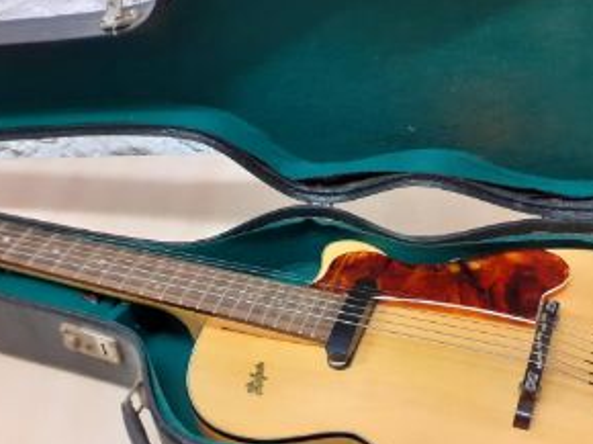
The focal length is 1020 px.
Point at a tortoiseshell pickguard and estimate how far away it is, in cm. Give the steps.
Location: (457, 279)
Endpoints: (324, 275), (563, 283)
Size in pixels = sqrt((563 - 324)^2 + (283 - 275)^2) = 239 px
Actual size: about 18.4 cm
Distance = focal length * actual size / size in pixels = 1020 * 18.4 / 239 = 78.5 cm
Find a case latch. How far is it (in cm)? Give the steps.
Location: (90, 342)
Endpoints: (62, 330), (119, 357)
Size in pixels = sqrt((119 - 62)^2 + (357 - 330)^2) = 63 px
Actual size: about 4.9 cm
Distance = focal length * actual size / size in pixels = 1020 * 4.9 / 63 = 79.3 cm
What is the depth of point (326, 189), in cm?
84.7
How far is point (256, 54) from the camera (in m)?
0.788
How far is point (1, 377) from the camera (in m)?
0.854
